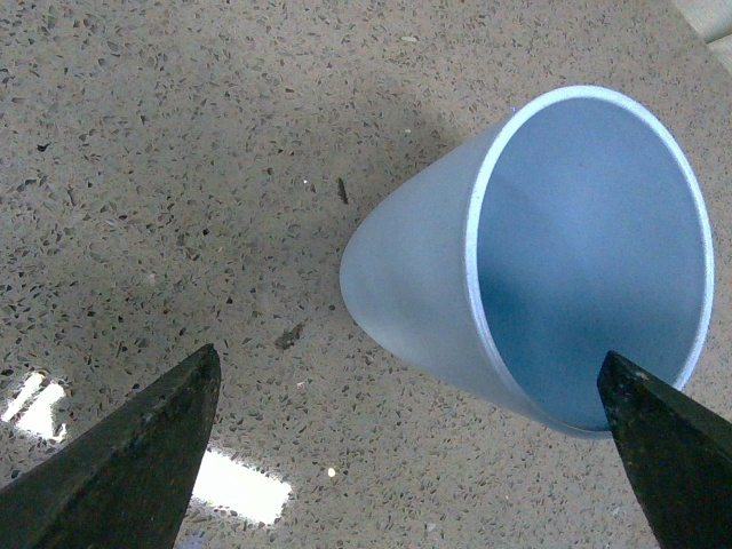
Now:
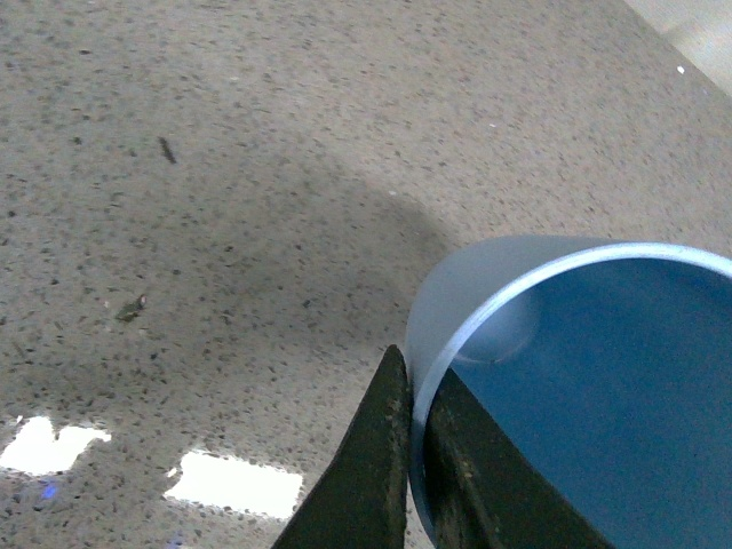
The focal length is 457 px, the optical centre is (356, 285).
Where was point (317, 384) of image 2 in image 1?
[434, 435]
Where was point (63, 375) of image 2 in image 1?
[223, 392]
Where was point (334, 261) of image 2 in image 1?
hidden
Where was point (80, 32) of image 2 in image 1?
[288, 71]
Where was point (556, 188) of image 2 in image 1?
hidden
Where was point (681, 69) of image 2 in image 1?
out of view
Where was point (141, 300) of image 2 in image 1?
[299, 330]
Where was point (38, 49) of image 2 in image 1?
[252, 83]
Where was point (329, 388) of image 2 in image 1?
[444, 440]
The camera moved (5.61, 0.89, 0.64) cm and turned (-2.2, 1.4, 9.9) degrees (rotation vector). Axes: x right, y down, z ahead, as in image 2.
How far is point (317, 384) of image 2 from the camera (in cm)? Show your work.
In image 1: (434, 435)
Lens distortion: small
Corrected for the turn = (434, 435) rotated by (2.2, -1.4, -9.9) degrees = (445, 401)
Parallax in x = 445 − 317 = 128 px
Pixels from centre = 445 − 356 = 89 px
Depth = (focal length × move right − pixels from centre × move ahead) ÷ parallax = (457 × 5.61 − 89 × 0.64) ÷ 128 = (2563.77 − 56.96) ÷ 128 = 2506.81 ÷ 128 = 19.6 cm
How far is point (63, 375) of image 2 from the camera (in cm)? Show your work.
In image 1: (223, 392)
Lens distortion: small
Corrected for the turn = (223, 392) rotated by (2.2, -1.4, -9.9) degrees = (231, 397)
Parallax in x = 231 − 63 = 168 px
Pixels from centre = 231 − 356 = -125 px
Depth = (focal length × move right − pixels from centre × move ahead) ÷ parallax = (457 × 5.61 − (-125) × 0.64) ÷ 168 = (2563.77 − (-80)) ÷ 168 = 2643.77 ÷ 168 = 15.7 cm
